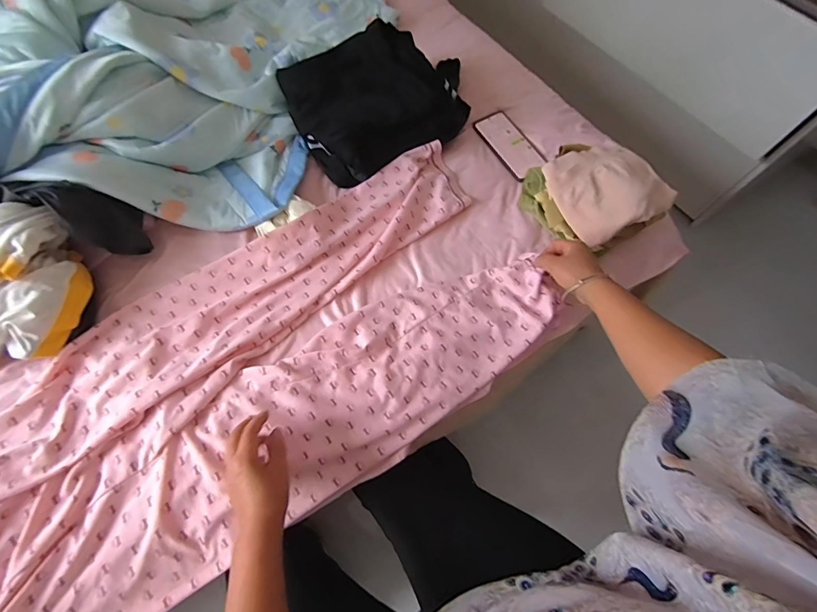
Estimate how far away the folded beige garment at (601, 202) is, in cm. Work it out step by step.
Edge pixels: (559, 211), (650, 164)
True span ~ 17.1 cm
Span in pixels = sqrt((650 - 559)**2 + (211 - 164)**2) = 102 px
Focal length ~ 400 px
Depth = focal length * true span / span in pixels = 400 * 17.1 / 102 = 67.1 cm
